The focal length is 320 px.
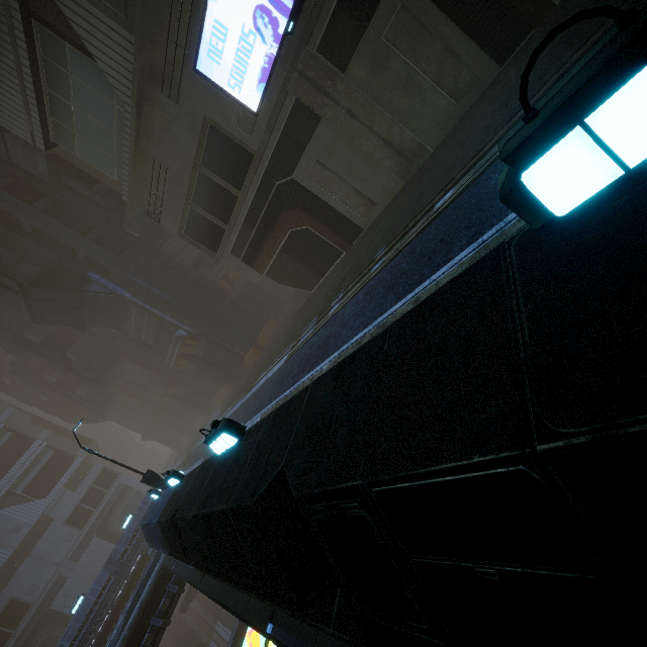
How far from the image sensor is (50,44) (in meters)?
14.9

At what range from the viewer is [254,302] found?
95.0ft

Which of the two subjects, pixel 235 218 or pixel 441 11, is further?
pixel 235 218

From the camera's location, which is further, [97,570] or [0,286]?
[97,570]

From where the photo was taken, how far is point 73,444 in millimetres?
51219

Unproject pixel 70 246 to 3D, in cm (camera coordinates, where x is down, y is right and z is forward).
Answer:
(-588, -1926, 2461)

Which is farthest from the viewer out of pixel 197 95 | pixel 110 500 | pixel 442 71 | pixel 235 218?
pixel 110 500

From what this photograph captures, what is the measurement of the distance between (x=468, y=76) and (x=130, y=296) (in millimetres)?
26681

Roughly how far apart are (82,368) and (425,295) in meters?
37.6

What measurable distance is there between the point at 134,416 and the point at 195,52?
178 ft

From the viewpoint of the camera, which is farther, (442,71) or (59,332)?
(59,332)

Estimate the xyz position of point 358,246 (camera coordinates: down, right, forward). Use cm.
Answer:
(-380, 171, 1588)

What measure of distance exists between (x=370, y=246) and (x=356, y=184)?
135 inches

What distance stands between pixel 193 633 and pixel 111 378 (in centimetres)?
3341

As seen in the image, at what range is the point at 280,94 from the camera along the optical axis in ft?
42.6

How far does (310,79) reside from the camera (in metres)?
12.3

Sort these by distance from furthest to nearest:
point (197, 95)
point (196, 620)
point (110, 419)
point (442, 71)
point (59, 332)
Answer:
point (110, 419) → point (196, 620) → point (59, 332) → point (197, 95) → point (442, 71)

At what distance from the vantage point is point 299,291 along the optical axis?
2106 centimetres

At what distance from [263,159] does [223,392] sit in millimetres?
26181

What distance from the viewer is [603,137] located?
1.18 m

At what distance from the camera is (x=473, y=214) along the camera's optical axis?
22.7ft

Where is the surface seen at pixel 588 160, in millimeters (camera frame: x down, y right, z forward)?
(-619, 1005, 1226)

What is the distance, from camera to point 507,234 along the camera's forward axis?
5.43 meters
